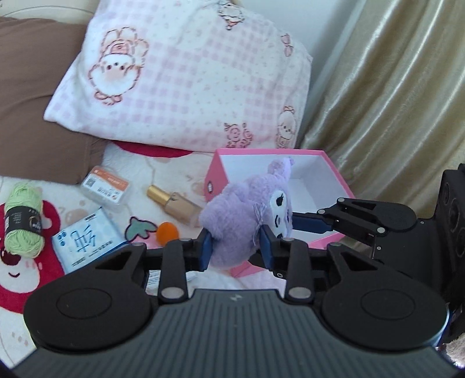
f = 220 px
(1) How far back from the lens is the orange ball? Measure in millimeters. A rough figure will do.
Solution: about 331 millimetres
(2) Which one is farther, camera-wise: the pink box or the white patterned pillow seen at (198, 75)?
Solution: the pink box
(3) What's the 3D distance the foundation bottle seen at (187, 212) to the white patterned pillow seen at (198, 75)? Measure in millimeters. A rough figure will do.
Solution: about 288 millimetres
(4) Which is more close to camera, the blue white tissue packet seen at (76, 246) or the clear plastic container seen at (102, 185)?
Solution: the blue white tissue packet
